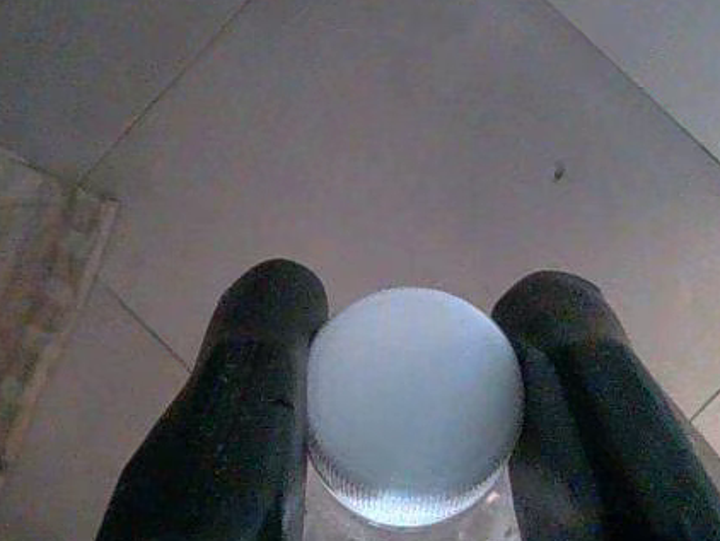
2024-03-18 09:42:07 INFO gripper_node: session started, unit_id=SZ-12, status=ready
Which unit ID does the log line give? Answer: SZ-12
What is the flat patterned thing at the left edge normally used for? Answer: It looks like a mat or rug, which is normally used to cover part of a floor.
What's the distance to the point at [391, 405] from the camera position? (Unit: centimetres) Answer: 8.2 centimeters
How do the white cap at [413, 400] and the point at [299, 52] compare, which is closer to the camera? Answer: the white cap at [413, 400]
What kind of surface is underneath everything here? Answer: It is a floor of large, pale tiles.
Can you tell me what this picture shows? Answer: Two dark gripper fingers hold a round, whitish object with a ridged edge above a tiled floor, with a patterned mat or rug partly visible at the left.
How far from the point at [538, 45] is the white cap at [413, 400]? (Unit: centimetres) Answer: 66.1 centimeters
Estimate how far from the lens the point at [26, 140] is. (Unit: centimetres) Answer: 71.8 centimeters
